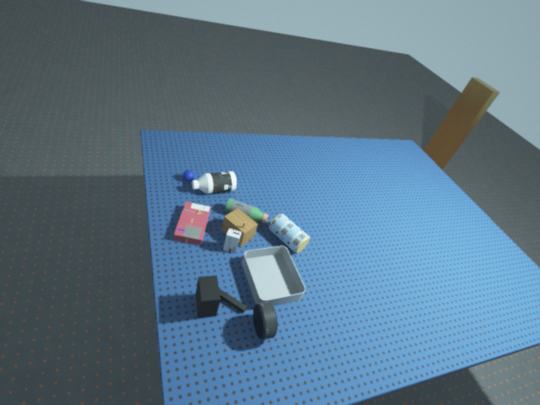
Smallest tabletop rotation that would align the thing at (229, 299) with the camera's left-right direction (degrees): 29
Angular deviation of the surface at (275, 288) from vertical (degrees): 90
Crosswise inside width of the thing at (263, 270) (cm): 13.3
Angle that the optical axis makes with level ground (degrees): 41
